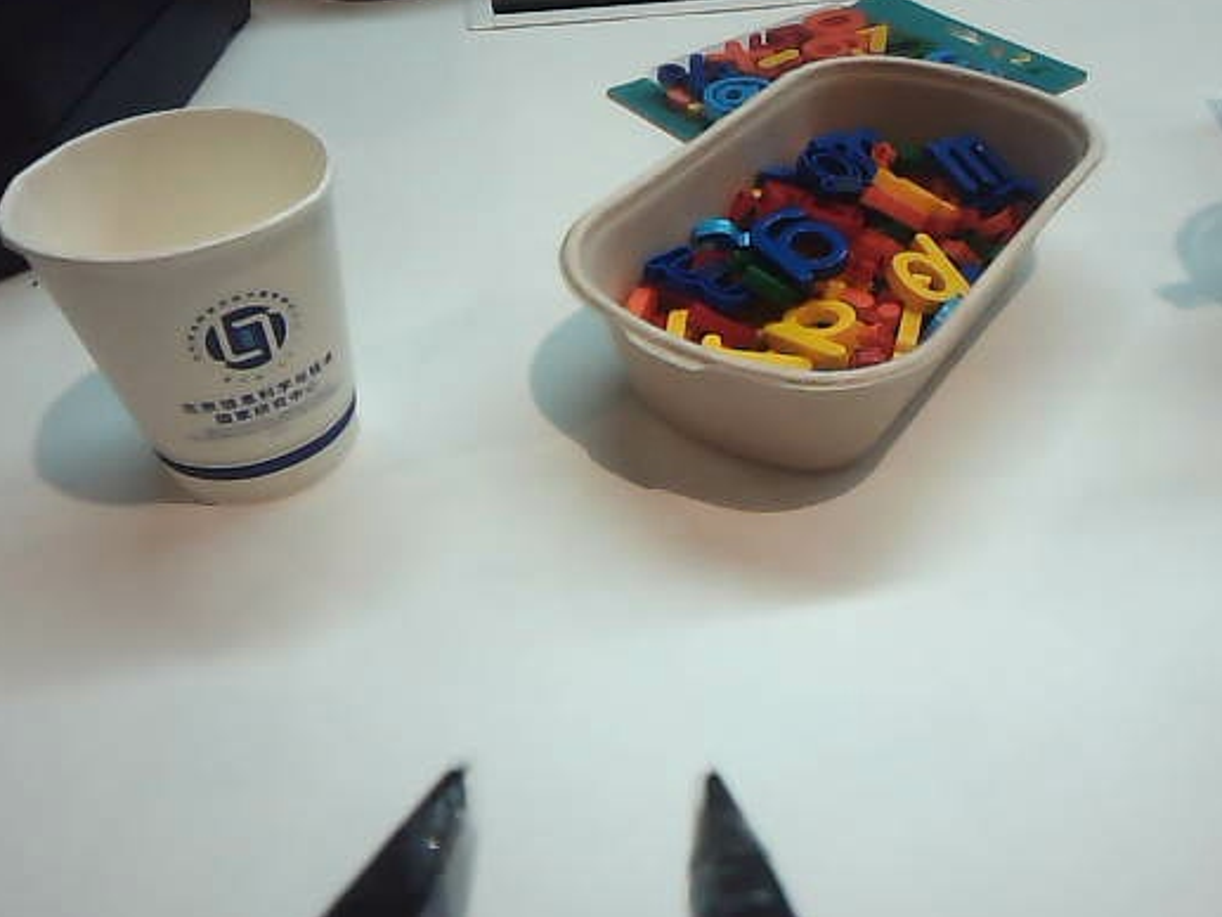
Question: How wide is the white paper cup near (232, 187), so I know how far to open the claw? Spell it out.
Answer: three inches

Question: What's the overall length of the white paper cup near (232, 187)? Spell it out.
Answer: four inches

